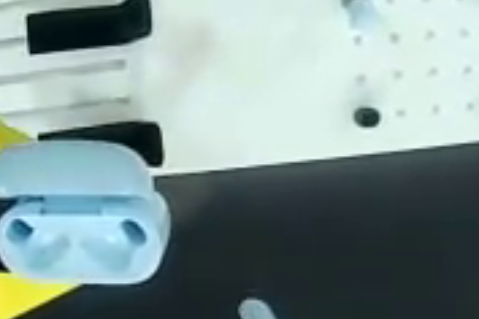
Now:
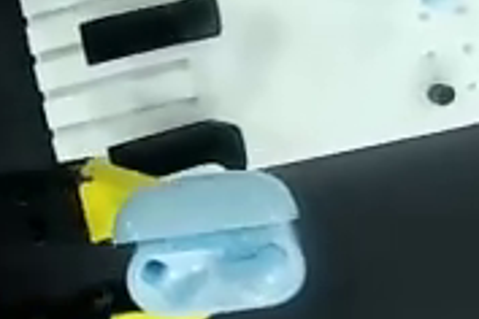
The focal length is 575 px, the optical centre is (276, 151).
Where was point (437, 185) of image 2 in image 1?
[358, 208]
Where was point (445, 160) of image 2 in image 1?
[367, 183]
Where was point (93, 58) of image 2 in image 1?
[34, 48]
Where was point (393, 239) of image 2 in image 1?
[311, 258]
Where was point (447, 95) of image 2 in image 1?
[373, 119]
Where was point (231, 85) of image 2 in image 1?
[159, 87]
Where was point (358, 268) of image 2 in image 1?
[274, 284]
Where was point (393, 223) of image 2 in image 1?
[312, 241]
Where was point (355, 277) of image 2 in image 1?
[270, 292]
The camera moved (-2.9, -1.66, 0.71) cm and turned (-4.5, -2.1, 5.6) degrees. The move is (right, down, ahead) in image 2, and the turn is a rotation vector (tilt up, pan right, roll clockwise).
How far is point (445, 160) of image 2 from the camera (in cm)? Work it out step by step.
Match in image 1: (367, 183)
Lens distortion: too large to triangulate
Depth by eye ≈ 29.9 cm
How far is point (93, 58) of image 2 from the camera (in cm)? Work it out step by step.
Match in image 1: (34, 48)
Lens distortion: too large to triangulate
Depth by eye ≈ 25.0 cm
